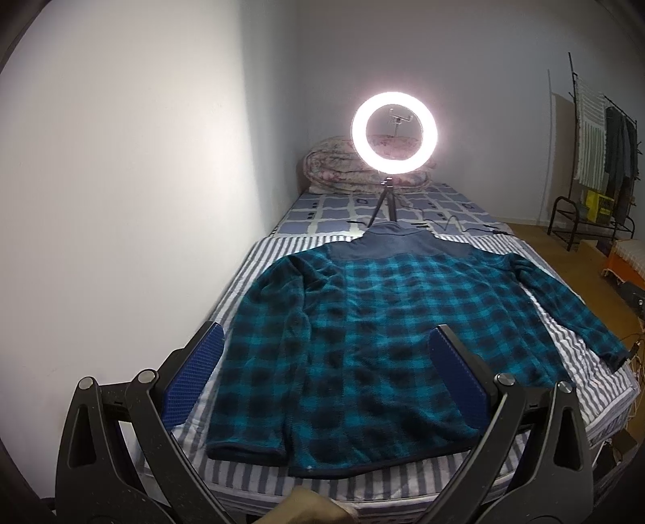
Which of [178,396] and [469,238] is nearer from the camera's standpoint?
[178,396]

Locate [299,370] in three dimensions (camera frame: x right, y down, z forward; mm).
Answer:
(-38, 187, 372)

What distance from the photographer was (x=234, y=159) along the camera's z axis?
2.130 feet

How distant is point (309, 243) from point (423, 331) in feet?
1.569

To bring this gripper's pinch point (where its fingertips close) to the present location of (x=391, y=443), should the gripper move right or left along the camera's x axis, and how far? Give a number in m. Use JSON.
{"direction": "right", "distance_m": 0.092}

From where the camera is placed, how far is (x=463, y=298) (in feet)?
1.708

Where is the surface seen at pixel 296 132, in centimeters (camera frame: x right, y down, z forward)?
(-16.1, -73.2, 134.8)

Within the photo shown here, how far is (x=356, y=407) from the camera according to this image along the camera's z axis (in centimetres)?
31.3

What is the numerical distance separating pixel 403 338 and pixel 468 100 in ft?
6.685

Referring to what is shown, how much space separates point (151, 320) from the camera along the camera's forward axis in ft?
1.118

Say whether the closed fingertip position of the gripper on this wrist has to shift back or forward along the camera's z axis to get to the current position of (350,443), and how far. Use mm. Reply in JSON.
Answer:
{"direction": "forward", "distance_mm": 131}

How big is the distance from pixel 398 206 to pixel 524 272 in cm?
74.7

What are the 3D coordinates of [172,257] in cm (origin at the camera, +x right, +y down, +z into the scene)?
(-28.7, 0.3, 41.1)

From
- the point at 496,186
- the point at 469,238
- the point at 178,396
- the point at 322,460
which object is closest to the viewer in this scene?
the point at 178,396

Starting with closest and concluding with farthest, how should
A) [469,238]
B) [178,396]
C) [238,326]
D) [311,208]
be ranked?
[178,396]
[238,326]
[469,238]
[311,208]

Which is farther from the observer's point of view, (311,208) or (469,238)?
(311,208)

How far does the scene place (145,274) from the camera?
1.095 ft

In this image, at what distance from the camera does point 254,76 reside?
696 mm

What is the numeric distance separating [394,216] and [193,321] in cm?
73.7

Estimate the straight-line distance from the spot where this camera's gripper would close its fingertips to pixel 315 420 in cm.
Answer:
25.9

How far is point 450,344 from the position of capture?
9.0 cm

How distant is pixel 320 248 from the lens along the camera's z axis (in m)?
0.752

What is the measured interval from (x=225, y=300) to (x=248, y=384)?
26.1cm

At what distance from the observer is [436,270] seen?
2.097ft

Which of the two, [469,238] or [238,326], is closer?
[238,326]

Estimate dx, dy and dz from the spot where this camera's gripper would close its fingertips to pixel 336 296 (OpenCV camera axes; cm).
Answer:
(3.1, 5.6, 41.3)

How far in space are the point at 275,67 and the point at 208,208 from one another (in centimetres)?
82.0
